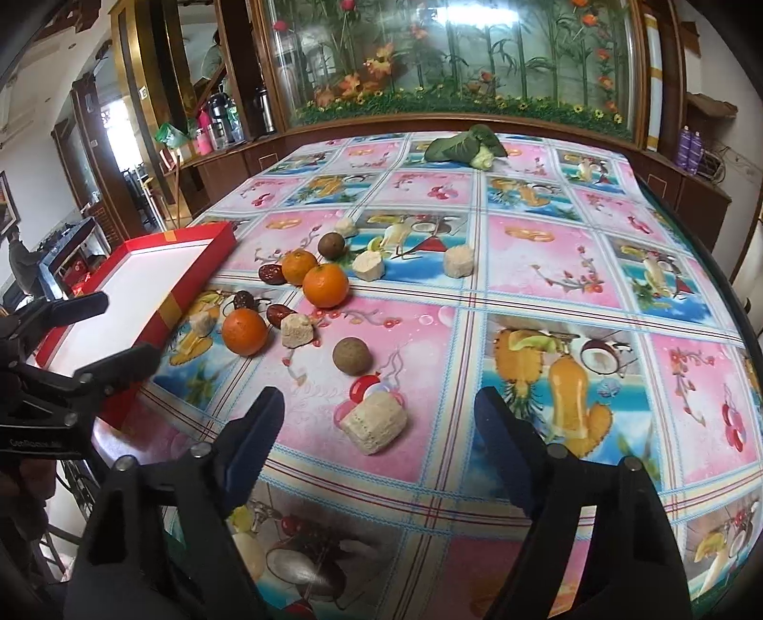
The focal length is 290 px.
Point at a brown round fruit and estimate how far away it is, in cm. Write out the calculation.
Position in the image: (351, 356)
Edges: (343, 339), (360, 375)
Apparent span = √((360 − 343)² + (375 − 339)²) = 40 px
True span ≈ 2.4 cm
Depth = focal length × true span ÷ apparent span = 290 × 2.4 ÷ 40 = 17.4 cm
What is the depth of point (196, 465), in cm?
6.0
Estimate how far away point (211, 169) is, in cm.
137.3
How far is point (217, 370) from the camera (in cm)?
19.3
